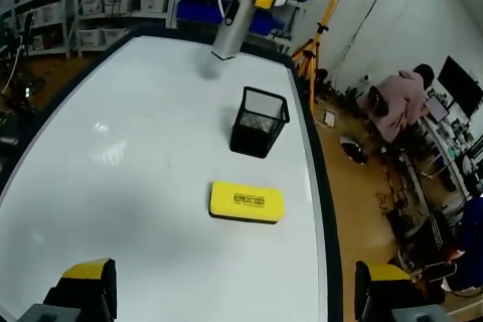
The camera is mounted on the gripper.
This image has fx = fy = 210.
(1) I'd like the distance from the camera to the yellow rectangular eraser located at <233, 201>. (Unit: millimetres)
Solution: 298 millimetres.
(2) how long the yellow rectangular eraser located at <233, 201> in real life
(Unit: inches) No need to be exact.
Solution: 4 inches.
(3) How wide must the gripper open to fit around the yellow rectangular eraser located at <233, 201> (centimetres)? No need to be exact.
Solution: 5 centimetres.
